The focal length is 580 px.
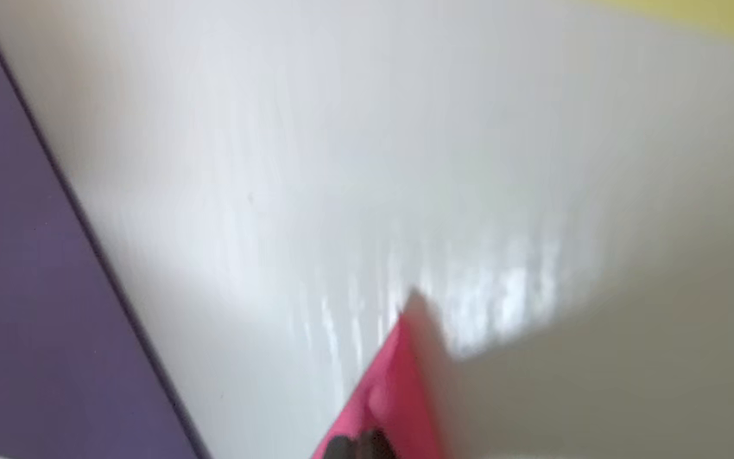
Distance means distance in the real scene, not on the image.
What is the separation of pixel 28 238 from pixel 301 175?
10.5cm

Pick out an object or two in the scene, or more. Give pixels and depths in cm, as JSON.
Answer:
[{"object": "pink paper", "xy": [395, 394], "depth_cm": 8.9}]

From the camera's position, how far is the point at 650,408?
66 millimetres

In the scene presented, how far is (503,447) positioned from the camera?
80 mm

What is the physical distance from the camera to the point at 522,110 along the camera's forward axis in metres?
0.062

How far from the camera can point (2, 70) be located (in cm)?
15.8

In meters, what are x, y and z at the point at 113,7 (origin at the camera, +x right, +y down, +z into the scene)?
(-0.048, -0.039, 0.103)

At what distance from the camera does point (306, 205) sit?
0.089 meters

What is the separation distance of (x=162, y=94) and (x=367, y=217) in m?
0.048

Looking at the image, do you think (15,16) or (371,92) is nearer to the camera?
(371,92)

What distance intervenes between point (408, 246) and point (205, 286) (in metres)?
0.052

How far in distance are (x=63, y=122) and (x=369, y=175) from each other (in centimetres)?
9.4

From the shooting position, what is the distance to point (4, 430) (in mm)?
149

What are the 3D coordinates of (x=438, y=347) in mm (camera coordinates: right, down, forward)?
(10, 14, 82)

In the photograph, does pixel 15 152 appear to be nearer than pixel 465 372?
No

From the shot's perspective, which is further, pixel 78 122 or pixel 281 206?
pixel 78 122

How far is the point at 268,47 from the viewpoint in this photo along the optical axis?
0.081 meters

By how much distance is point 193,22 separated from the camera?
89 mm
